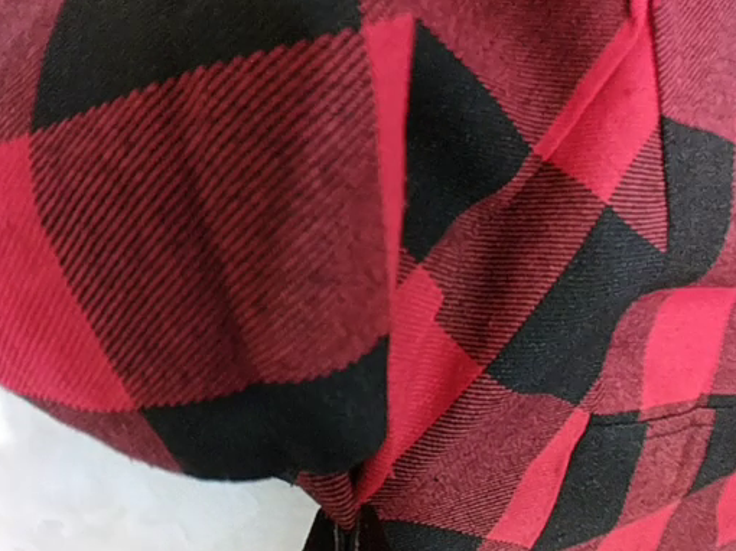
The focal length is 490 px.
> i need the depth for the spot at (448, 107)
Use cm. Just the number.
8.6
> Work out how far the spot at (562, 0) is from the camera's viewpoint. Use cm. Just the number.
8.2
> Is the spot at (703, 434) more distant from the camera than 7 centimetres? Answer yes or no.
yes
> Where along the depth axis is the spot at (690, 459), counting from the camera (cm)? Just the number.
13.5
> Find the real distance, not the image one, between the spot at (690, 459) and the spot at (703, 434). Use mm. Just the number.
9
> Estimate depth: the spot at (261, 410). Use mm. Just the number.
74
